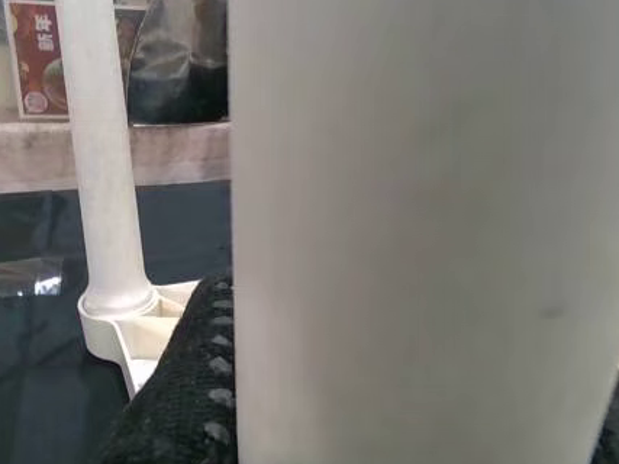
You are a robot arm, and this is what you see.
### From where the camera sits, does the surface at x=184, y=376 lie nearer than the surface at x=112, y=209?
yes

### From where the camera sits, does the surface at x=26, y=390 lie nearer than the surface at x=397, y=177?
no

### From where the camera sits, does the surface at x=38, y=92 lie nearer than the surface at x=84, y=445?
no

### How far away from the viewer does the surface at x=115, y=287 sit?
~357 millimeters

